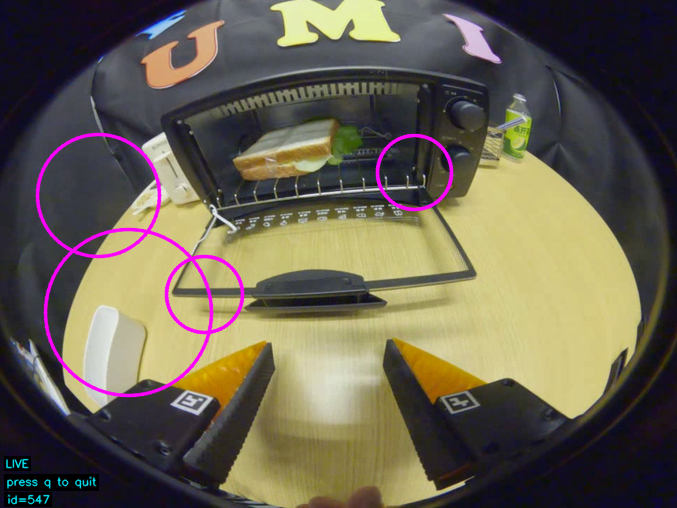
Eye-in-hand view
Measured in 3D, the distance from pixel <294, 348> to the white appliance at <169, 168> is 35 centimetres.
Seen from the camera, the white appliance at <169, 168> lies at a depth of 27 centimetres.
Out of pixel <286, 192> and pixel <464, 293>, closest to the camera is pixel <464, 293>.
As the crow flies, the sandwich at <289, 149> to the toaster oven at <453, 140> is 17 centimetres.
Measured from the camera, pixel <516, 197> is 30 centimetres away.
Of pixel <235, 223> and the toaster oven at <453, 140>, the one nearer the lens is the toaster oven at <453, 140>.
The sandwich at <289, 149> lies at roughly 21 centimetres from the camera.
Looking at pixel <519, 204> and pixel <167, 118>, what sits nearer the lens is pixel <167, 118>.
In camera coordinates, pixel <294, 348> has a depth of 17 centimetres.
